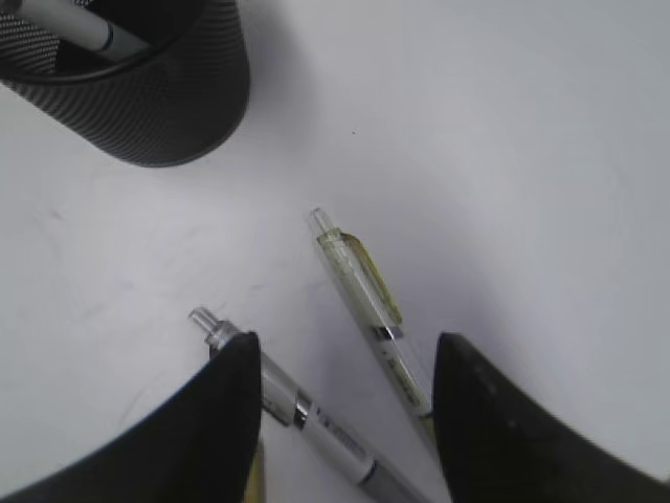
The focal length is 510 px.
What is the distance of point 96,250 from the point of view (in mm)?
211

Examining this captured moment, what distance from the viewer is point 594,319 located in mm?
229

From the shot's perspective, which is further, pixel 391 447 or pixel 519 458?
pixel 391 447

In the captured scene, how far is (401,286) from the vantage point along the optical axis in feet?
0.728

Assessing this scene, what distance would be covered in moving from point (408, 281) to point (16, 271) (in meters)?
0.160

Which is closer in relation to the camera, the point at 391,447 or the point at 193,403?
the point at 193,403

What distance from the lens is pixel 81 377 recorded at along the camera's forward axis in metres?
0.206

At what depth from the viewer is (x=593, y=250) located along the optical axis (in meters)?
0.232

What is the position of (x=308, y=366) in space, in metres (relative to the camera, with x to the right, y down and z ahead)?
(-0.011, 0.056, 0.215)

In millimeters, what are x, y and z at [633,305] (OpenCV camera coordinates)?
(133, 32, 231)

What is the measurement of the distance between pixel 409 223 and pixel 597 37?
12.5cm

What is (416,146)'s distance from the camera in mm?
228

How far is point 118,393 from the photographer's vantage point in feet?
0.678

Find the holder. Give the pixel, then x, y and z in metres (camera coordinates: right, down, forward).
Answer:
[157, 105], at (-0.052, -0.037, 0.152)

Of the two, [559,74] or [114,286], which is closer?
[114,286]

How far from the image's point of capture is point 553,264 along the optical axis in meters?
0.229

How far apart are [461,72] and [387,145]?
0.048 metres

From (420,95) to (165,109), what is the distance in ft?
0.387
